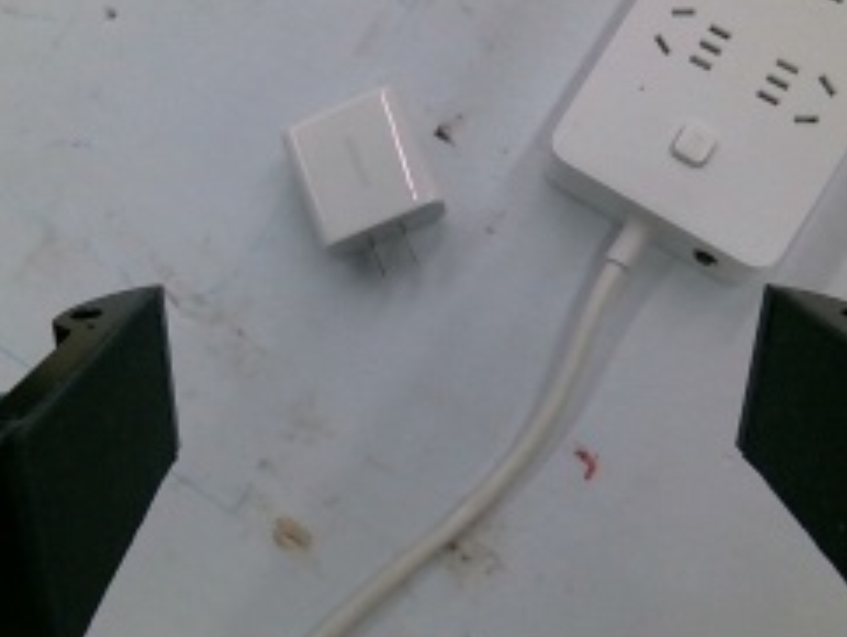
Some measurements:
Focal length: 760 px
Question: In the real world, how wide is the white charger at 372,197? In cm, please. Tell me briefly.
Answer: It's about 4.3 cm across.

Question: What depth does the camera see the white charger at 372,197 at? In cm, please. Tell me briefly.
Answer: It's about 26.7 cm away.

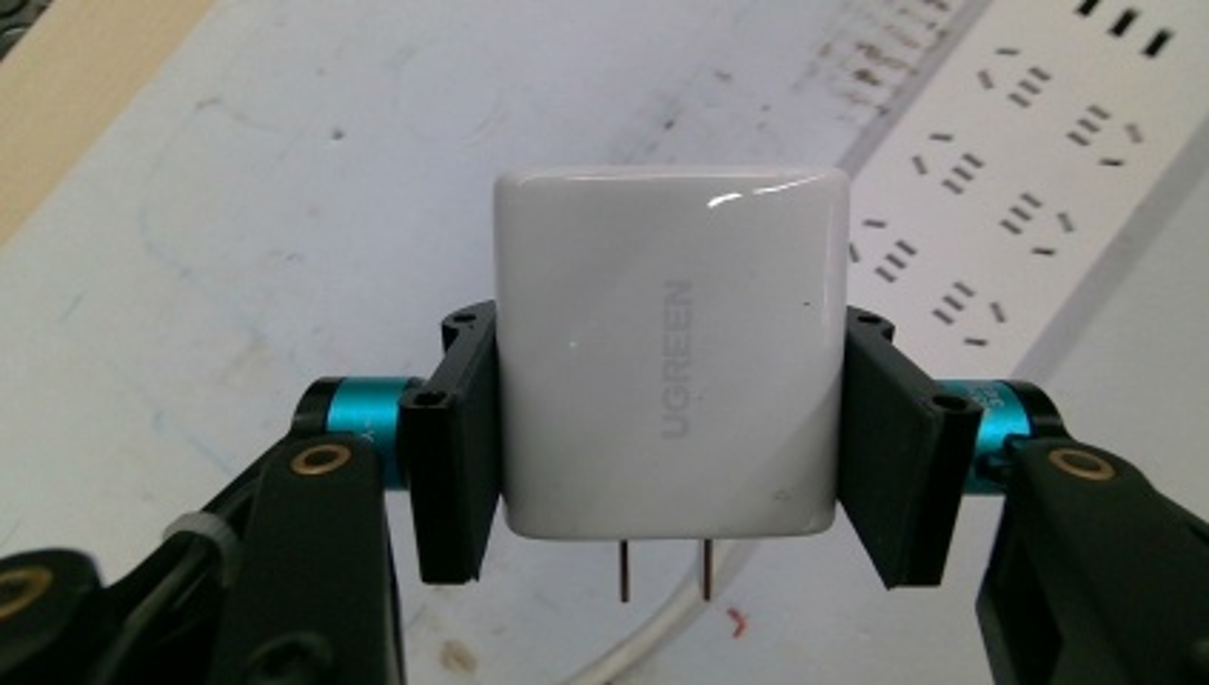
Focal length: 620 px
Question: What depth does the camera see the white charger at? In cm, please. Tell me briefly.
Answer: It's about 8.9 cm away.

